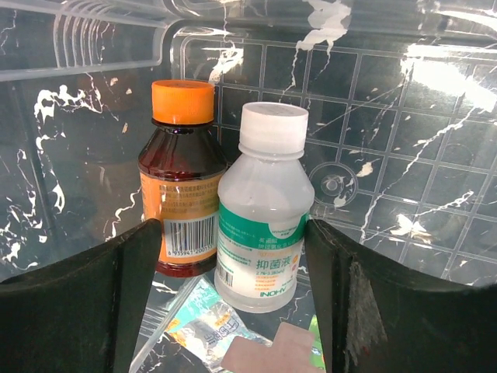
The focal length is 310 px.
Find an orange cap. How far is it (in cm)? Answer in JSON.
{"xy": [182, 103], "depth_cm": 13.1}
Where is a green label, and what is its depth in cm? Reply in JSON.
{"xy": [252, 228], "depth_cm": 13.3}
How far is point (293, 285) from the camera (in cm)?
15.7
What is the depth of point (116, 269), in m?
0.095
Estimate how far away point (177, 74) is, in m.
0.167
